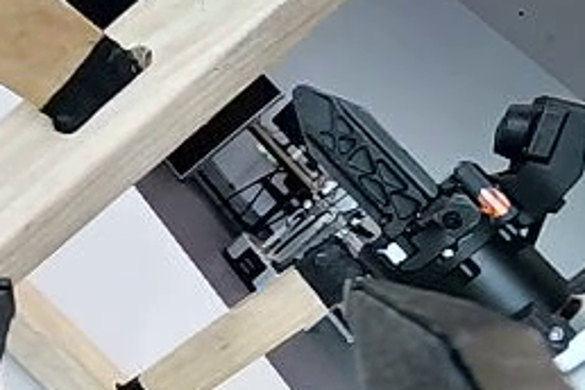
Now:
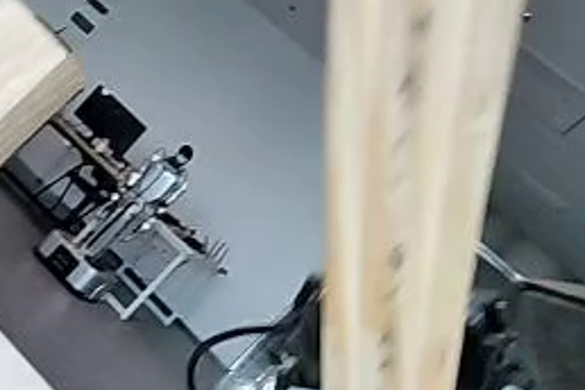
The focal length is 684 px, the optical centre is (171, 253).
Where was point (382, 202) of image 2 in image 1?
out of view
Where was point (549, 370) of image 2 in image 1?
on the gripper
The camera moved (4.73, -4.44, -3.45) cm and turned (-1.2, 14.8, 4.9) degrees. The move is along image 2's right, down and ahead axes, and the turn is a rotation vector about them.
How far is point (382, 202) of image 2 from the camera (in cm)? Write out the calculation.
Same point in image 1: out of view, so can't triangulate
Depth ≈ 15.0 cm
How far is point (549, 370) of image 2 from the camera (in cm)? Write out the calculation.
Same point in image 1: it moves with the camera, so can't triangulate
Depth ≈ 8.7 cm
